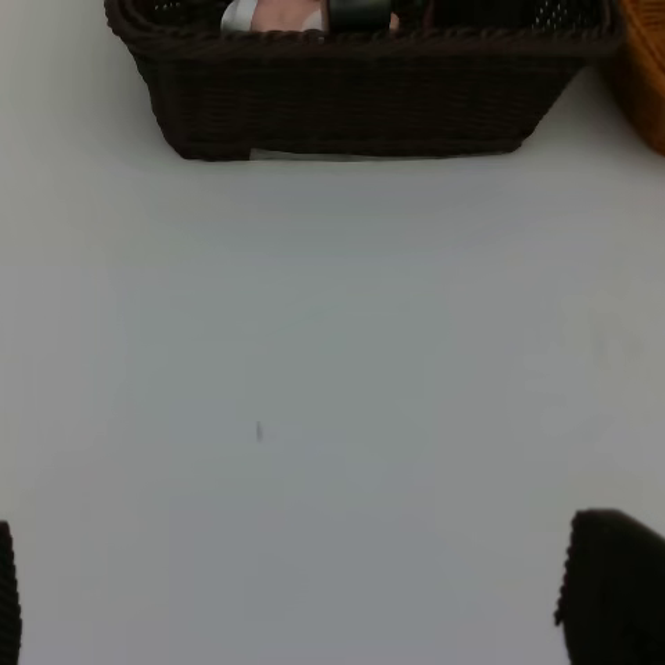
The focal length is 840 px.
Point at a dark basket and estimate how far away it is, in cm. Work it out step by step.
Position in the image: (355, 104)
Edges: (144, 81), (570, 81)
Size in pixels = 570 − 144 = 426 px
Physical size ≈ 25.1 cm
Depth = focal length × physical size ÷ size in pixels = 840 × 25.1 ÷ 426 = 49.5 cm
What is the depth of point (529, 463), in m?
0.425
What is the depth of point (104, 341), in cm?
45.4
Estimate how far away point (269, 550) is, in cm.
38.4
